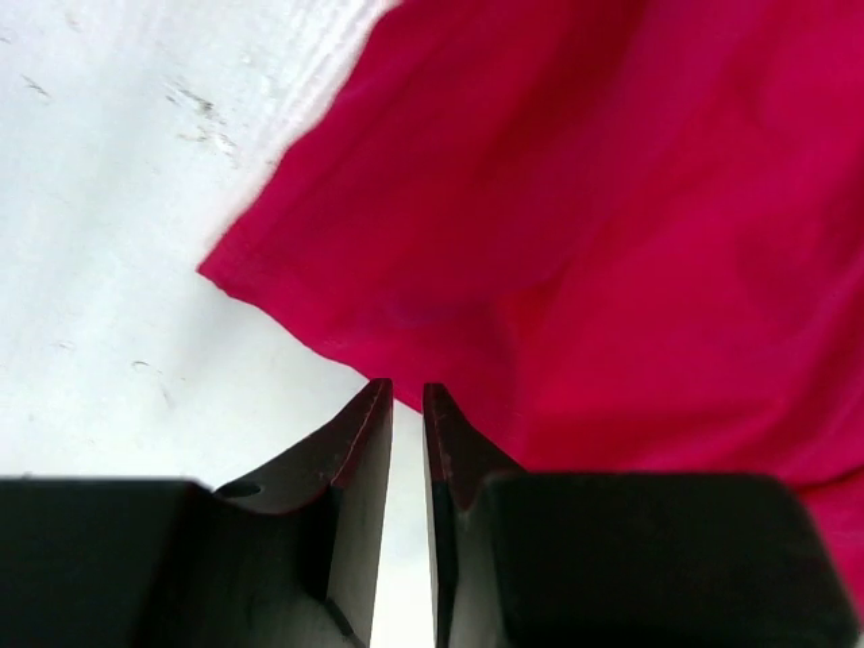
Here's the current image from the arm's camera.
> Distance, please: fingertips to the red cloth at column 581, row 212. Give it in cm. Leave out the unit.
6.8
